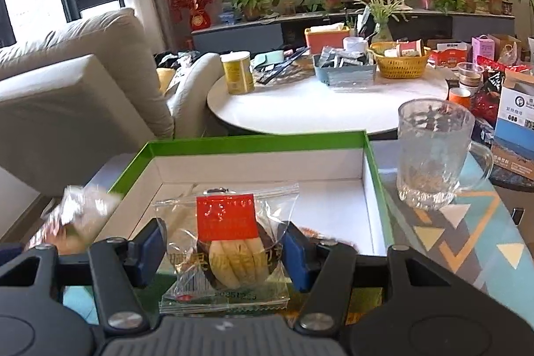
1. 3.6 cm wide hole, the yellow can pass or not
(yes/no)
No
2. What is the distance between the camera and the round white table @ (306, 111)? Roughly is fine.
Around 78 cm
3. Estimate the real-world distance between the yellow can @ (237, 74) and the beige sofa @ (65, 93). Roughly is fine.
Around 54 cm
4. How far from the patterned cloth @ (482, 230) is the yellow basket @ (398, 63)? Roughly is fine.
Around 71 cm
5. The patterned cloth and the yellow can: which one is nearer to the camera?
The patterned cloth
